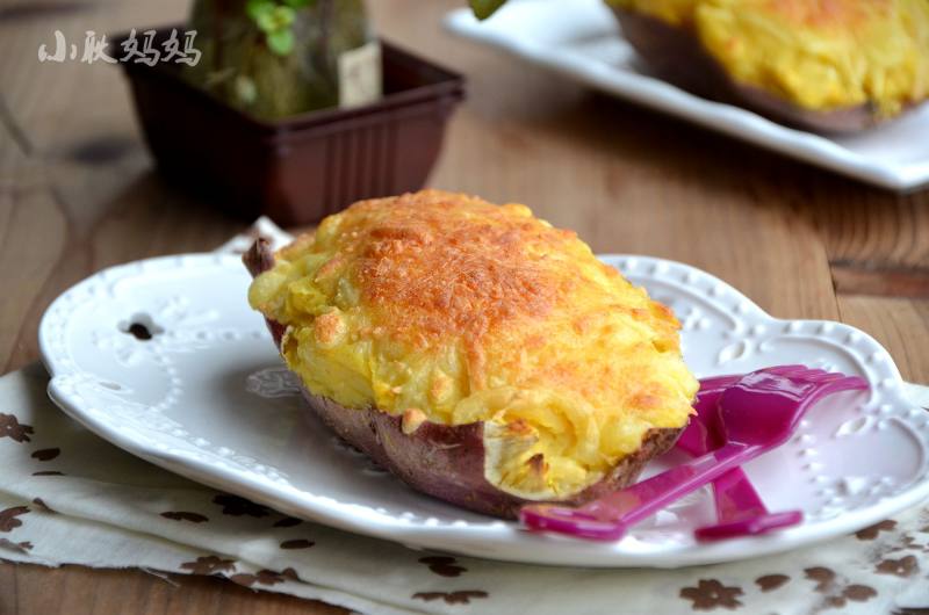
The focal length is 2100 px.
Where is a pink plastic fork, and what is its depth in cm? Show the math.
Pixel: (743, 436)
Endpoints: (537, 529), (855, 376)
Apparent span = sqrt((855 - 537)^2 + (529 - 376)^2) = 353 px
Actual span: about 9.0 cm
Depth = focal length * actual span / apparent span = 2100 * 9.0 / 353 = 53.5 cm
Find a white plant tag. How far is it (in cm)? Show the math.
Pixel: (360, 76)
Endpoints: (352, 106), (372, 41)
Apparent span = sqrt((372 - 352)^2 + (106 - 41)^2) = 68 px
Actual span: about 2.5 cm
Depth = focal length * actual span / apparent span = 2100 * 2.5 / 68 = 77.2 cm
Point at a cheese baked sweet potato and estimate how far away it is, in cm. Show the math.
Pixel: (475, 351)
Endpoints: (245, 260), (681, 427)
Apparent span = sqrt((681 - 245)^2 + (427 - 260)^2) = 467 px
Actual span: about 11.6 cm
Depth = focal length * actual span / apparent span = 2100 * 11.6 / 467 = 52.2 cm
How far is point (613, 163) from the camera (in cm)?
82.9
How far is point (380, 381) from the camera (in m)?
0.52
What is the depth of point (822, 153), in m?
0.75
